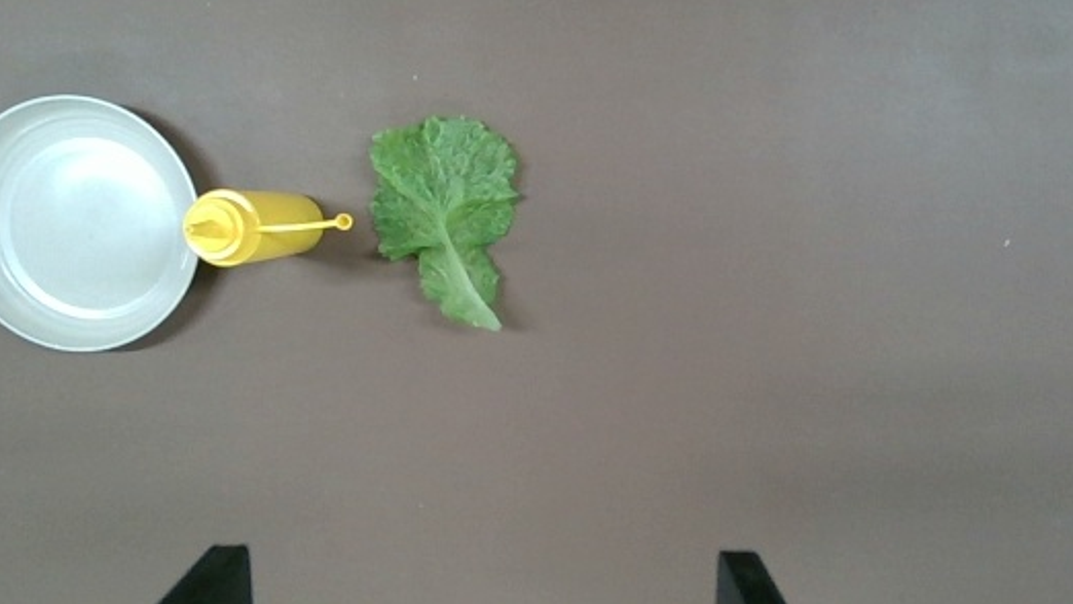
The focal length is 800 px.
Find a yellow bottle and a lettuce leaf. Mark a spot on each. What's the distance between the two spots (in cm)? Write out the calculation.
Yellow bottle: at (249, 224), depth ~ 48.5 cm
Lettuce leaf: at (447, 212), depth ~ 60.9 cm
Difference across the image ~ 10.7 cm
Depth difference = 60.9 - 48.5 = 12.4 cm
Total distance = sqrt(difference across the image**2 + depth difference**2) = sqrt(10.7**2 + 12.4**2) = 16.4 cm
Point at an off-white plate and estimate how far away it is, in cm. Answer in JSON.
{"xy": [3, 224], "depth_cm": 62.5}
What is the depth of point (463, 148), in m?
0.61
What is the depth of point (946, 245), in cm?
62.3
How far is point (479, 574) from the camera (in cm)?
65.9
